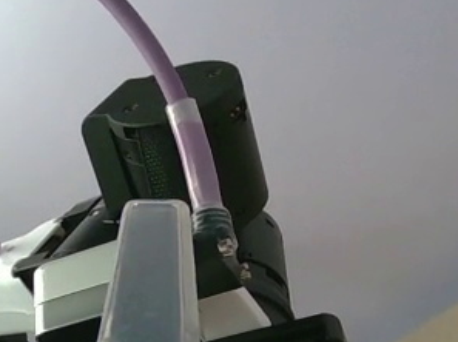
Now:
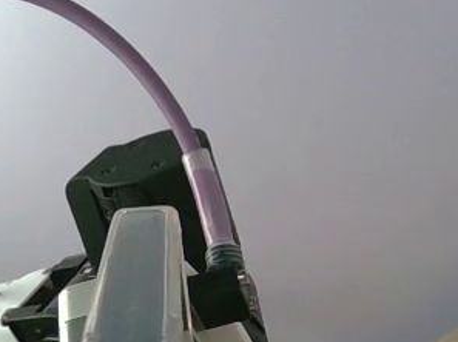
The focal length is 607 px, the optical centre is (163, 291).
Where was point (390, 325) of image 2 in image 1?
[431, 275]
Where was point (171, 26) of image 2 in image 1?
out of view
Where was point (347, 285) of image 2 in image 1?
[385, 235]
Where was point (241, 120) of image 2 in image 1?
[269, 67]
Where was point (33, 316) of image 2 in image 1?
moved
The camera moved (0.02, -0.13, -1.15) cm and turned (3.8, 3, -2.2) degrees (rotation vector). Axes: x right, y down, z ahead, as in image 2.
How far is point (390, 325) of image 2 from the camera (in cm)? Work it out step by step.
Match in image 1: (431, 275)
Lens distortion: small
With the camera's turn undone = (431, 275) rotated by (-3.8, -3, 2.2) degrees = (394, 325)
Disparity in x = 394 - 390 = 4 px, too small to triangulate
Estimated depth ≈ 78.4 cm
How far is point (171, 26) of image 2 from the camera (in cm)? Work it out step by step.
Match in image 1: out of view, so can't triangulate
Estimated depth ≈ 67.2 cm
